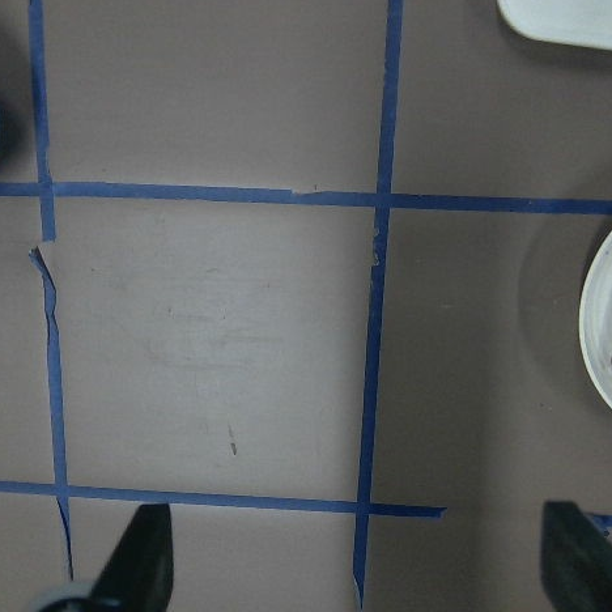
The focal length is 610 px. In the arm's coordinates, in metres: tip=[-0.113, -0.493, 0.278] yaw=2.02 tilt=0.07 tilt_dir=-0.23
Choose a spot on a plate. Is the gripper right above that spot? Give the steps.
Plate: pixel (607, 338)
Where the gripper would land: (341, 312)
Error right in the picture ≈ 0.187 m
Error up in the picture ≈ -0.019 m
Picture right, in the arm's axes = (cos(yaw), sin(yaw)) = (cos(2.02), sin(2.02)) = (-0.434, 0.901)
Picture up, in the arm's axes = (-sin(yaw), cos(yaw)) = (-0.901, -0.434)
Move = error right × picture right + error up × picture up = 0.187 × (-0.434, 0.901) + (-0.019) × (-0.901, -0.434) = (-0.064, 0.177) m
Goal = tip + move = (-0.113, -0.493) + (-0.064, 0.177) = (-0.177, -0.316) m
Distance to move = √((-0.064)² + 0.177²) = 0.188 m
Lined up (within 0.02 m)? 0.188 ≥ 0.02, so no
